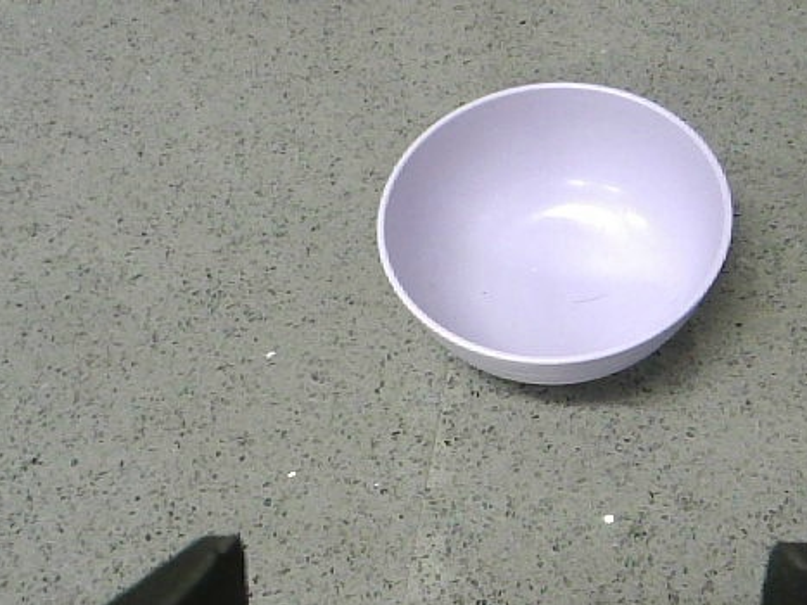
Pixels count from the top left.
how far to the bowl from gripper tips in each direction
(A) right: 0.024 meters, then up: 0.006 meters, then forward: 0.273 meters (B) left: 0.024 meters, then up: 0.006 meters, then forward: 0.273 meters
-> A
